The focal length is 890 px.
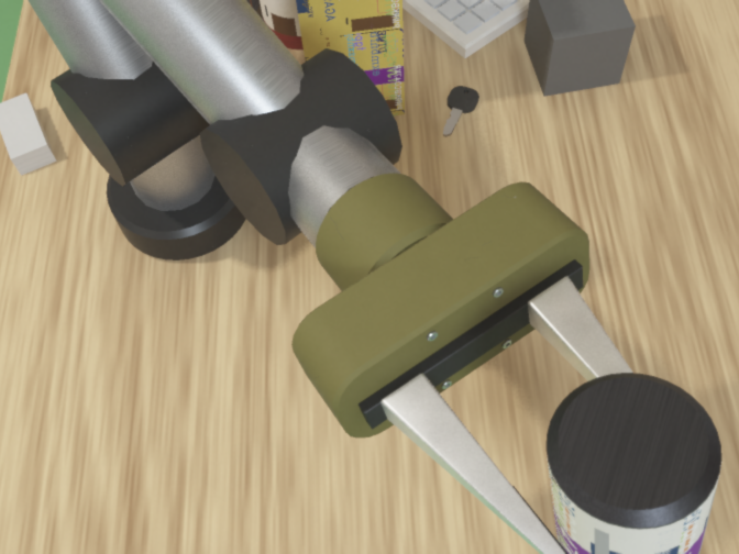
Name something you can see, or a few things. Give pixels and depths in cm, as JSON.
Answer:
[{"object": "key", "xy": [460, 106], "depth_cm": 67.3}, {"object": "block", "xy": [23, 134], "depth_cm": 66.0}, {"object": "cube", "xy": [577, 43], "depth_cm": 63.4}]

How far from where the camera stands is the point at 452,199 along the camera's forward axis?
635 millimetres

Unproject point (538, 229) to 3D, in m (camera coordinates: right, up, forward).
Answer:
(0.072, 0.021, 0.383)

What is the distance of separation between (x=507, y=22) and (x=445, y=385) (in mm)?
397

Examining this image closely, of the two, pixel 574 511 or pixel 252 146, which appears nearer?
pixel 574 511

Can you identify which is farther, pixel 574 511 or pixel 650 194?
pixel 650 194

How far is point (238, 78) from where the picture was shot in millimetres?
444

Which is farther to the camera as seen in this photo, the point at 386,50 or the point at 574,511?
the point at 386,50

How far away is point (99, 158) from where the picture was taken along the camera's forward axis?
0.555m

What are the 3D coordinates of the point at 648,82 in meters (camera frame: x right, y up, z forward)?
(0.212, 0.147, 0.680)

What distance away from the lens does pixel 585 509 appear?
0.274m

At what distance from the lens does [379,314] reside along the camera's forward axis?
0.375 metres

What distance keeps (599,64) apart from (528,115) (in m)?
0.063

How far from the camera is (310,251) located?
0.619 m

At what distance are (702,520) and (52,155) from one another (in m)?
0.542

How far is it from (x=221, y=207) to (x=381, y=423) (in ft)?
0.833

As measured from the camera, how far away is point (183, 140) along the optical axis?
1.772 feet

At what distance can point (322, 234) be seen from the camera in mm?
420
